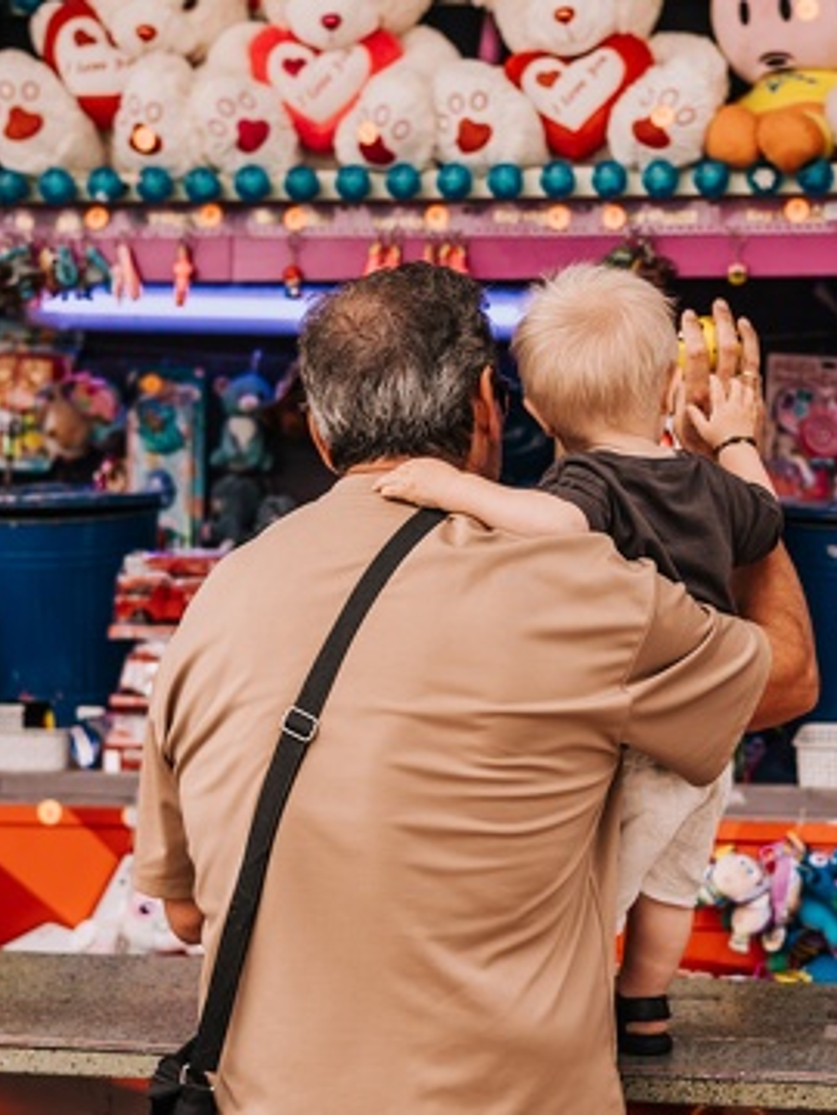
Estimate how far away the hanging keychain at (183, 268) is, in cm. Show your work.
Opposite edges: (183, 238), (183, 305)
Physical size ≈ 17.7 cm
Apparent size = 305 − 238 = 67 px
Focal length ≈ 2040 px
Distance = focal length × physical size ÷ apparent size = 2040 × 17.7 ÷ 67 = 538.9 cm
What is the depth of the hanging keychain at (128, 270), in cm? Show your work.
Opposite edges: (124, 241), (127, 300)
Physical size ≈ 15.6 cm
Apparent size = √((127 − 124)² + (300 − 241)²) = 59 px
Distance = focal length × physical size ÷ apparent size = 2040 × 15.6 ÷ 59 = 539.4 cm
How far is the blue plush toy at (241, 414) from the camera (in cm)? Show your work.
Opposite edges: (248, 369), (243, 473)
Physical size ≈ 32.7 cm
Apparent size = √((248 − 243)² + (473 − 369)²) = 104 px
Distance = focal length × physical size ÷ apparent size = 2040 × 32.7 ÷ 104 = 641.4 cm
